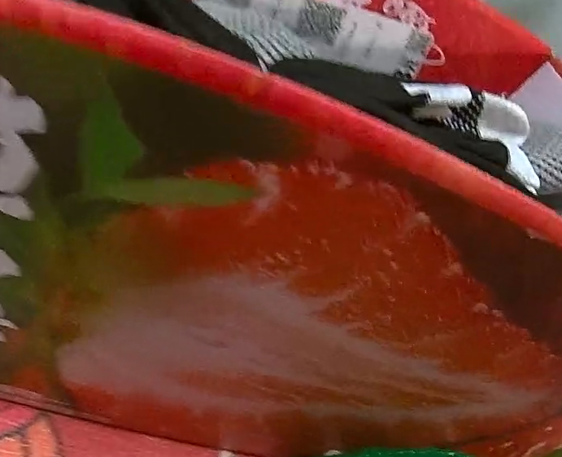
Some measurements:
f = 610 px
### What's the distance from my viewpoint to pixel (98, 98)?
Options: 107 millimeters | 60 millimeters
107 millimeters

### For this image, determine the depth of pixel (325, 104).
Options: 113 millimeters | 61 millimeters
113 millimeters

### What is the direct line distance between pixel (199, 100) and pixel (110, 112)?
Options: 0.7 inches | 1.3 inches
0.7 inches

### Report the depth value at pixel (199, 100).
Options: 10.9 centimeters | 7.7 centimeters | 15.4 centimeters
10.9 centimeters

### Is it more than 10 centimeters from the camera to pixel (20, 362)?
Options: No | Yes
Yes

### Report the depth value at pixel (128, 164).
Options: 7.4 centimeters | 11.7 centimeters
11.7 centimeters

